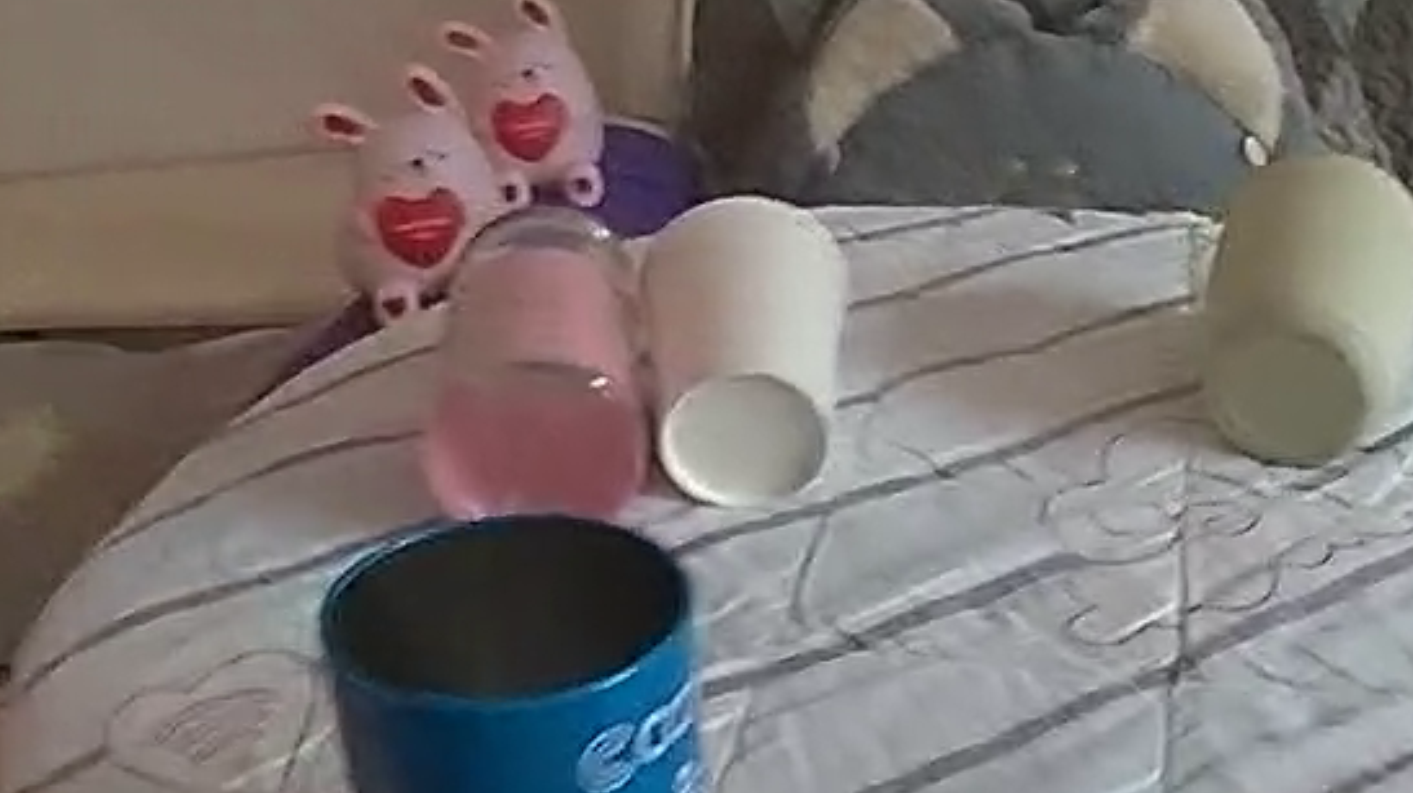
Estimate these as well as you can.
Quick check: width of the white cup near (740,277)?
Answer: about 2.3 inches
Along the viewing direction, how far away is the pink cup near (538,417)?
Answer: about 18.4 inches
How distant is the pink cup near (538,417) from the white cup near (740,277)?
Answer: about 3.3 inches
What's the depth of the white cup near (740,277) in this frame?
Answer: about 20.0 inches
